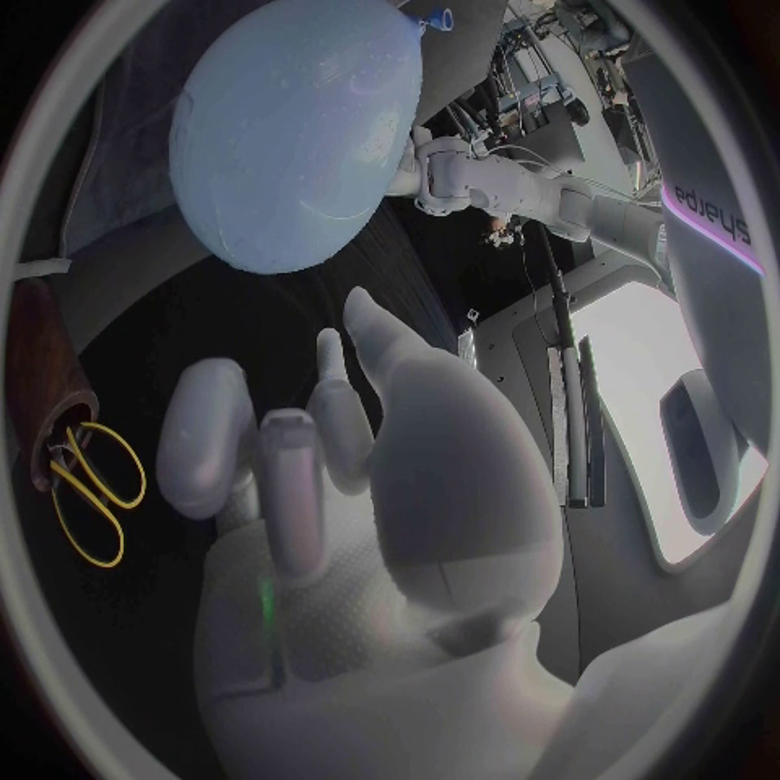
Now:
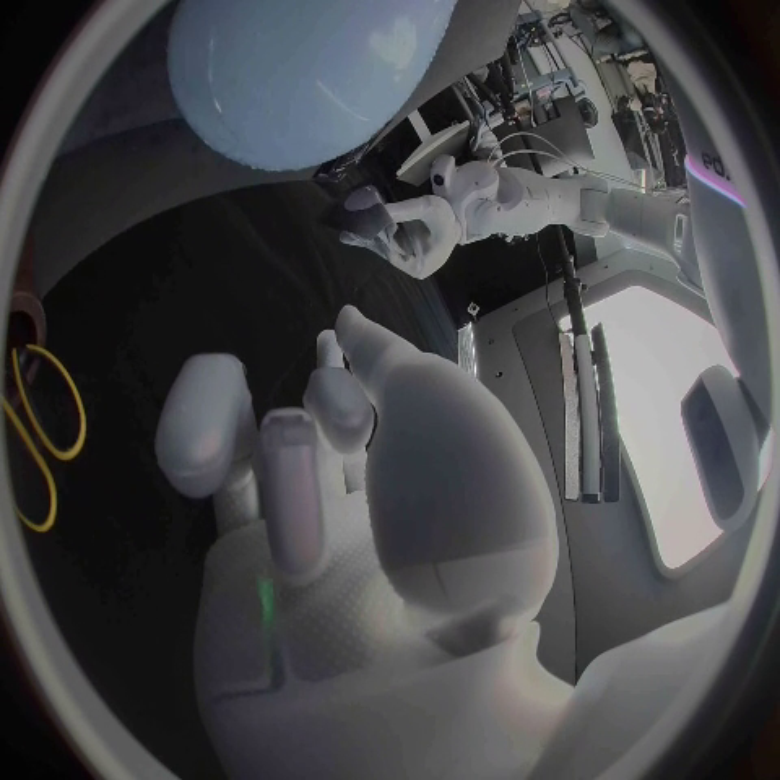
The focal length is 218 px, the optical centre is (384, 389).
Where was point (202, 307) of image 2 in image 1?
[212, 340]
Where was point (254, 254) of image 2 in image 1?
[258, 284]
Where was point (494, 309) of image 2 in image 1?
[494, 314]
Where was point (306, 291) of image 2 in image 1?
[308, 316]
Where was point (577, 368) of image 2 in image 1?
[566, 381]
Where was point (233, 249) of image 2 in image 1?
[238, 281]
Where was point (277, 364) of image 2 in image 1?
[283, 389]
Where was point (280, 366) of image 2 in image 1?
[287, 390]
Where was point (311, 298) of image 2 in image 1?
[313, 321]
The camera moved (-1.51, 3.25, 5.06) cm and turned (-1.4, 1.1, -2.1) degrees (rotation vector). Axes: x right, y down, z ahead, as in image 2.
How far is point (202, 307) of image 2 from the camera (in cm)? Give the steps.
In image 1: (212, 340)
Lens distortion: too large to triangulate
Depth by eye ≈ 45.8 cm
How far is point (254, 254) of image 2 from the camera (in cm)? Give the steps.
In image 1: (258, 284)
Lens distortion: too large to triangulate
Depth by eye ≈ 63.6 cm
